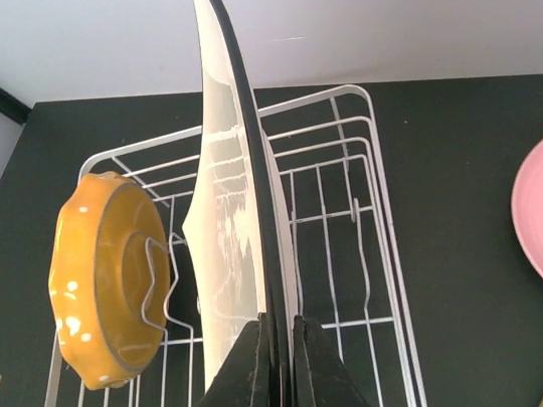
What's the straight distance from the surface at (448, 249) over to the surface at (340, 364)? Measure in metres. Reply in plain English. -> About 0.344 m.
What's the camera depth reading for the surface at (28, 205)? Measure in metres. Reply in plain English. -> 0.598 m from the camera.
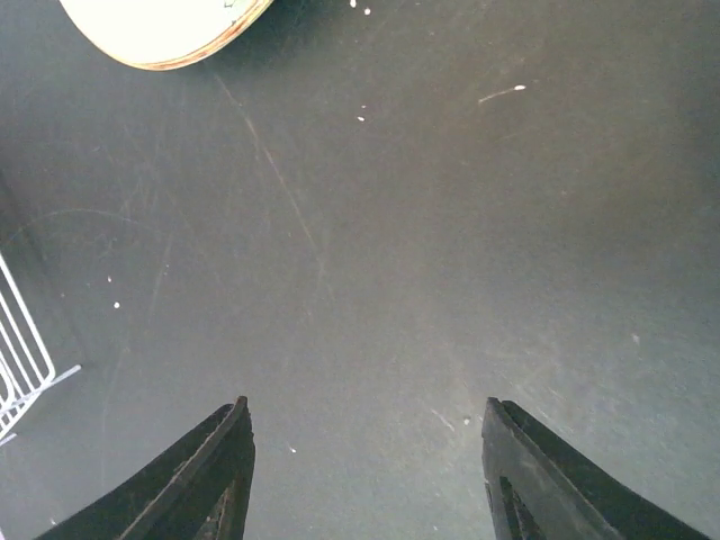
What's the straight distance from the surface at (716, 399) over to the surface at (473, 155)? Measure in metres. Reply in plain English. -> About 0.098 m.
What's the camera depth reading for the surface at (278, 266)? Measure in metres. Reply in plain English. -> 0.202 m from the camera.
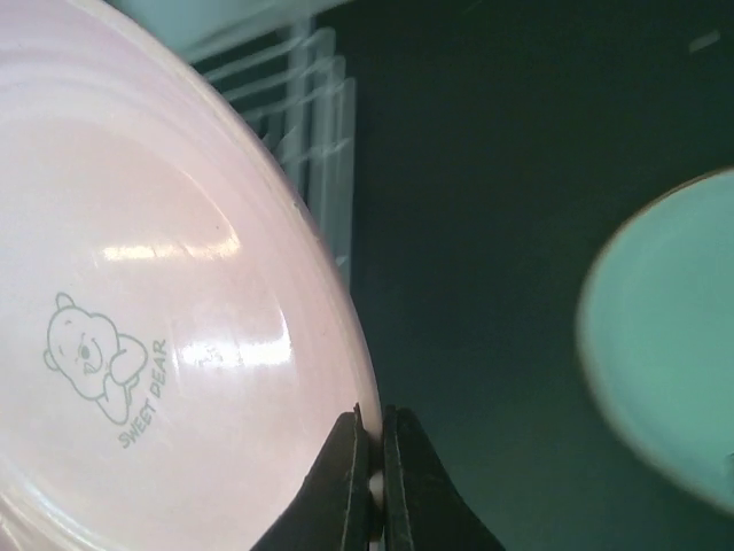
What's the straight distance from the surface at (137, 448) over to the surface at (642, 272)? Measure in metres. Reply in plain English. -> About 0.295 m.
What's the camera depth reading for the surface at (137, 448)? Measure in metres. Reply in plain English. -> 0.137 m from the camera.
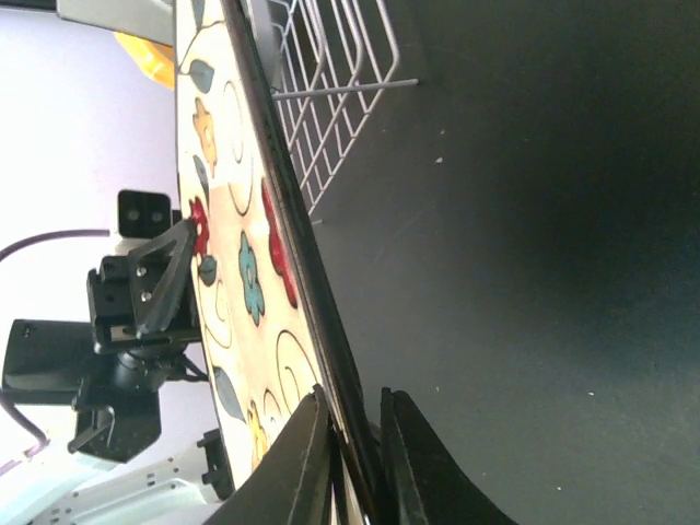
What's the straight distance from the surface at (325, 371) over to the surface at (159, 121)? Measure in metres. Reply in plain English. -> About 0.878 m.
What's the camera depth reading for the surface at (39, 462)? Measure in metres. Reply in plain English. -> 0.396 m from the camera.
